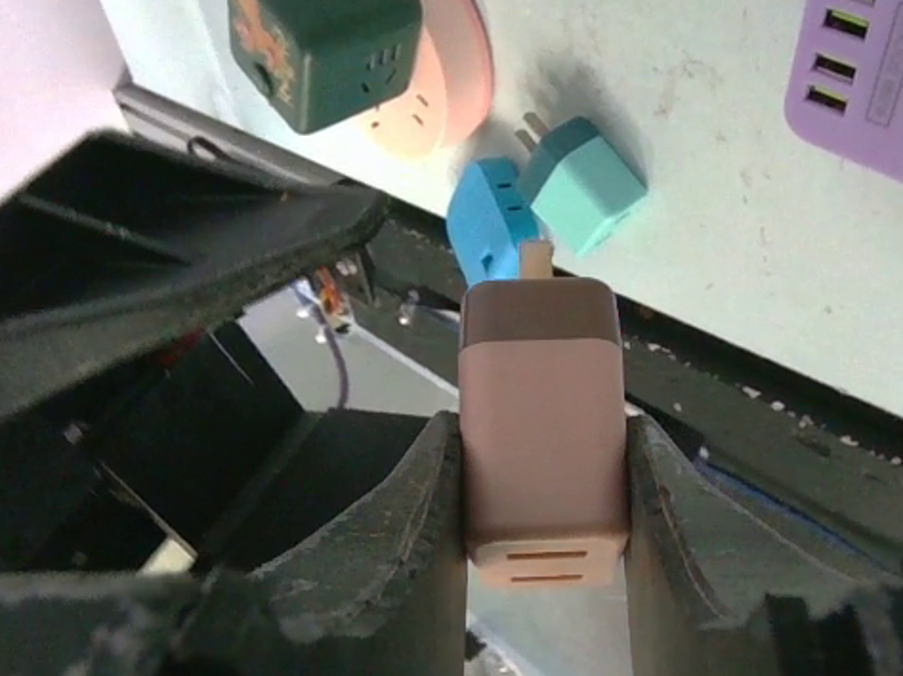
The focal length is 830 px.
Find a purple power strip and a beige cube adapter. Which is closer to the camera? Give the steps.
Purple power strip: at (900, 83), depth ≈ 21.2 cm
Beige cube adapter: at (539, 356), depth ≈ 12.9 cm
Compare the depths: 12.9 < 21.2
Answer: beige cube adapter
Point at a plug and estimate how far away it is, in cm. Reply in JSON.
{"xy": [325, 16], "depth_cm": 31.1}
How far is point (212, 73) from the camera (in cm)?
59.6
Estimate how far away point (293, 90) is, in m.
0.325
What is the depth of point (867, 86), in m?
0.219
